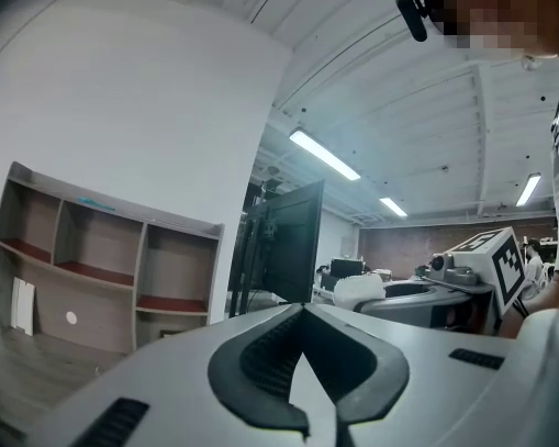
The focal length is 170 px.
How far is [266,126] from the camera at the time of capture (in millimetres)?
2110

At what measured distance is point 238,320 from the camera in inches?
3.62

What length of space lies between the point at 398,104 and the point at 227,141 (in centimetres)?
179.2

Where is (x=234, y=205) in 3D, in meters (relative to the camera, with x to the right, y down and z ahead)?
(-0.209, -0.080, 0.756)

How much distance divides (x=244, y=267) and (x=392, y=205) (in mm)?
3112

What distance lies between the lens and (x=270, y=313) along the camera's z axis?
3.98 inches

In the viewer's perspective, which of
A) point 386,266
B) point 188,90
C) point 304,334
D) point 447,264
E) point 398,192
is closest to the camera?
point 304,334

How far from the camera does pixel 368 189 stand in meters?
2.95

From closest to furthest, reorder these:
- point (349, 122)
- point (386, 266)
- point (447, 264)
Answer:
point (447, 264), point (349, 122), point (386, 266)

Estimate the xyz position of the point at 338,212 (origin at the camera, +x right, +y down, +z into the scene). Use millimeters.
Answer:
(1501, -279, 4005)

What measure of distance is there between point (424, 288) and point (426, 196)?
4047 mm

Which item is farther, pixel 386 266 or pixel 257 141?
pixel 386 266

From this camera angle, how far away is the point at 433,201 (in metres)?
2.86

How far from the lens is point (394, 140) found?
1.73 meters

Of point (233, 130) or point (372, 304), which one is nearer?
point (372, 304)

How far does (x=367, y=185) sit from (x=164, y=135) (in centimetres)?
324.6

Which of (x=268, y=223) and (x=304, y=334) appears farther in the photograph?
(x=268, y=223)

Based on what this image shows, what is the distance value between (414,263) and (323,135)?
388.5cm

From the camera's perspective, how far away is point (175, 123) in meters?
0.61

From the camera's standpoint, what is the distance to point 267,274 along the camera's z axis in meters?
1.14

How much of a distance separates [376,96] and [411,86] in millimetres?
371

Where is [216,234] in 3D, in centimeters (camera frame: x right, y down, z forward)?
(-24.5, 4.3, 63.5)

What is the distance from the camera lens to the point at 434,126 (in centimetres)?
128.0
